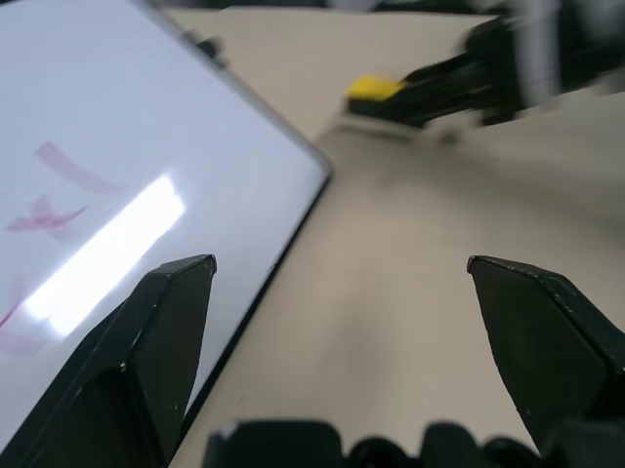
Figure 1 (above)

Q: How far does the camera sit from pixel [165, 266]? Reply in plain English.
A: Measured from the camera, pixel [165, 266] is 8.4 centimeters away.
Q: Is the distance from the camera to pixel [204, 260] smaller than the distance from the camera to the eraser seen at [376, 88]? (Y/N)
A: Y
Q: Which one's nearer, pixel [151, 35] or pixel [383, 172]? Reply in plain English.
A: Pixel [151, 35] and pixel [383, 172] differ in depth, and the closer of them is pixel [151, 35].
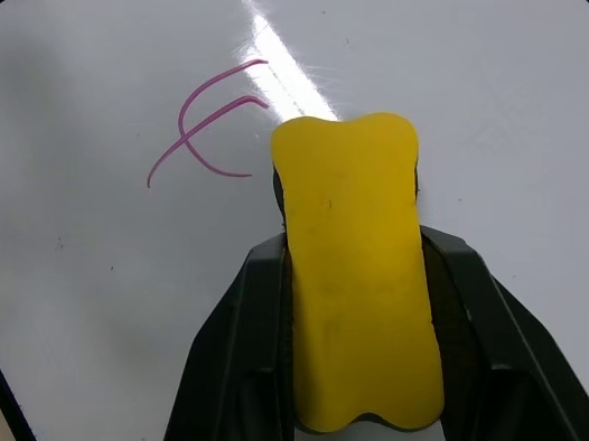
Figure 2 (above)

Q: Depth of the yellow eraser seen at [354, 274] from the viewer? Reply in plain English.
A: The camera is separated from the yellow eraser seen at [354, 274] by 8.4 centimeters.
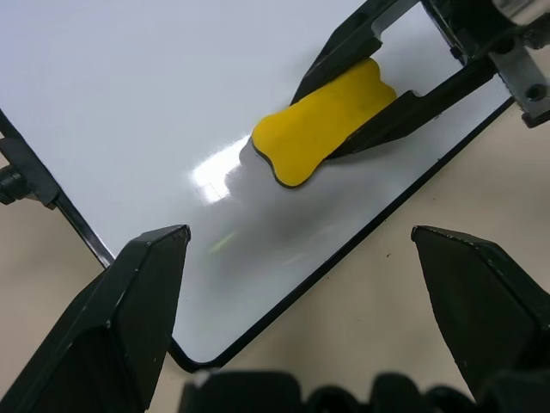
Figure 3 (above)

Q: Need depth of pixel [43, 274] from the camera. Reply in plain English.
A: As far as I can tell, pixel [43, 274] is 15.3 centimeters from the camera.
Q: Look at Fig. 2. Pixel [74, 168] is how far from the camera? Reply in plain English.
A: The camera is separated from pixel [74, 168] by 13.4 centimeters.
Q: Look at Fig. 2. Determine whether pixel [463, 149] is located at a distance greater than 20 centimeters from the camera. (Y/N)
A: N
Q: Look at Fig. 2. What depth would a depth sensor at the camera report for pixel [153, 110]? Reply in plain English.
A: The camera sees pixel [153, 110] at a depth of 13.4 centimeters.
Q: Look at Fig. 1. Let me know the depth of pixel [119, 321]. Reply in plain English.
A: From where the picture was taken, pixel [119, 321] is about 6.5 centimeters away.
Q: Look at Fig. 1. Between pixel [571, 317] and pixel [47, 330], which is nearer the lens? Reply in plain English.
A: Comparing pixel [47, 330] with pixel [571, 317], the nearer to the camera is pixel [571, 317].
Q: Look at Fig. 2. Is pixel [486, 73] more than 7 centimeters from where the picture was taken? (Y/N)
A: Y
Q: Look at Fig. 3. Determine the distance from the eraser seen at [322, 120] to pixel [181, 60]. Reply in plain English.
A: From the eraser seen at [322, 120] to pixel [181, 60] it is 7.6 centimeters.
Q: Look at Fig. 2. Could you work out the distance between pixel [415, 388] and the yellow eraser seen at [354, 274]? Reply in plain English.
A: The vector from pixel [415, 388] to the yellow eraser seen at [354, 274] has a length of 2.3 centimeters.
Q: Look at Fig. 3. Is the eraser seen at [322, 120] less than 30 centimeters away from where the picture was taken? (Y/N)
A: Y
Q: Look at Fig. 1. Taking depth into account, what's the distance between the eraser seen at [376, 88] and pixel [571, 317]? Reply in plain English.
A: The actual distance between the eraser seen at [376, 88] and pixel [571, 317] is close to 27.2 centimeters.
